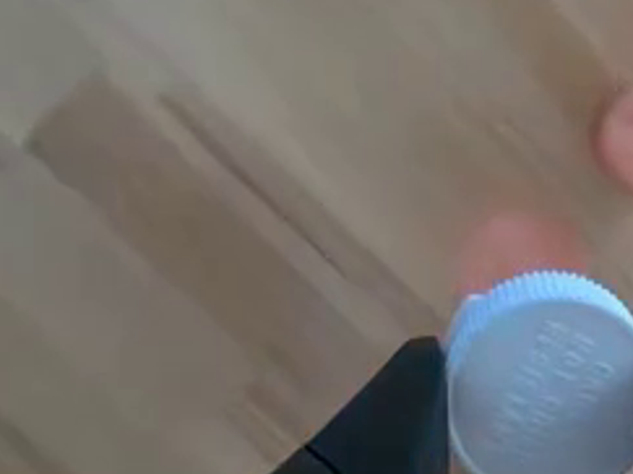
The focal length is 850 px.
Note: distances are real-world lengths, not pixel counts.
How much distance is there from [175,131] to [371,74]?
0.528ft

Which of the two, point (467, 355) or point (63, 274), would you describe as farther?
point (63, 274)

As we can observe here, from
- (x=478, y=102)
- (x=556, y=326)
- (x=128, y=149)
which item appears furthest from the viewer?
(x=128, y=149)

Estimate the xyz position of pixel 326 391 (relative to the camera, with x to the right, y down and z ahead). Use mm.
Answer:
(5, 59, 328)

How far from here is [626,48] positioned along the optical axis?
0.533 feet

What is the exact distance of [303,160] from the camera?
0.168 metres

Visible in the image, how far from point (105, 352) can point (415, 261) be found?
0.188 m

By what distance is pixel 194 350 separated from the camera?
32.7 cm

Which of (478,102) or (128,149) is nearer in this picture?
(478,102)

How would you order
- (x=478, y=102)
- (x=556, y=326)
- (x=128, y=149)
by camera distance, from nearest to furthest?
(x=556, y=326) → (x=478, y=102) → (x=128, y=149)

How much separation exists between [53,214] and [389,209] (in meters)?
0.185

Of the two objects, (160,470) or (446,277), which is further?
(160,470)

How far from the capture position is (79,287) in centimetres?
32.4

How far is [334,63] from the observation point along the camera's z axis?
6.48 inches

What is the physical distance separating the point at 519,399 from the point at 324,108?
3.41 inches

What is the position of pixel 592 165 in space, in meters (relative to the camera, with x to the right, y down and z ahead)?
(0.056, -0.015, 0.166)

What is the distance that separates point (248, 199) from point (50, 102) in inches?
2.95

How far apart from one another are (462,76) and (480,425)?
8.7 cm

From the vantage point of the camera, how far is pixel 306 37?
16.4 cm

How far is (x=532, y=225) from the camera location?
168 millimetres

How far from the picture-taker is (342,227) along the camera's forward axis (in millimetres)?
170

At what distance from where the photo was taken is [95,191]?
0.318 meters

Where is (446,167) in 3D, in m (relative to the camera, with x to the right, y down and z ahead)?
(0.026, -0.014, 0.167)
